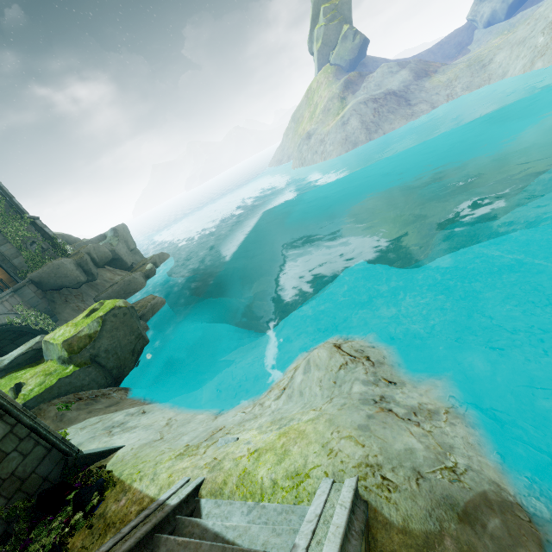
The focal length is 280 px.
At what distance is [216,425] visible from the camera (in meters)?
6.78

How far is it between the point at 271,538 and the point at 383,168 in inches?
1260

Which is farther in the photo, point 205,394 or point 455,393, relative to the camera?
point 205,394

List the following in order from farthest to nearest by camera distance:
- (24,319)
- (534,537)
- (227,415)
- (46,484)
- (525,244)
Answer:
(24,319) > (525,244) > (227,415) > (46,484) > (534,537)

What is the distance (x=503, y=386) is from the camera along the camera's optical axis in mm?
5406

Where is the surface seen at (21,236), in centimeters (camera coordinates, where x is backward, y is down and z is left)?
(-2198, -313, 2023)

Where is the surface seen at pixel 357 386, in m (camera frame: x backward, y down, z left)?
(-5.81, 2.33, -1.72)

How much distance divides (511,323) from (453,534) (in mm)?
5092

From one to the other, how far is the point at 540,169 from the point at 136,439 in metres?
28.1

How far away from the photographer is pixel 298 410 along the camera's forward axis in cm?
588

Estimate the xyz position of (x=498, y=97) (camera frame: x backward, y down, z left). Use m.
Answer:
(-27.94, -18.12, -22.57)

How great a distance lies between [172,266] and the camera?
61.2m

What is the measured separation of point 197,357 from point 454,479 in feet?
36.0

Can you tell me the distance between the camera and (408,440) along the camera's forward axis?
4312mm

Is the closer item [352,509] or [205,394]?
[352,509]

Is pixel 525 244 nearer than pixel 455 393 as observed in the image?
No

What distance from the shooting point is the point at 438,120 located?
3036cm

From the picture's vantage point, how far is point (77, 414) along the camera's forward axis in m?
9.16

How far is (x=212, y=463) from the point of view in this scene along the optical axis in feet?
16.2

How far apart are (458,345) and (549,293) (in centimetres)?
252

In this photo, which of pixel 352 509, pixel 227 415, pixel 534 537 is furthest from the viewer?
pixel 227 415

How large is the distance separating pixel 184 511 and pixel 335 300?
7.63 meters

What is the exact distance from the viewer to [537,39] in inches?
1009
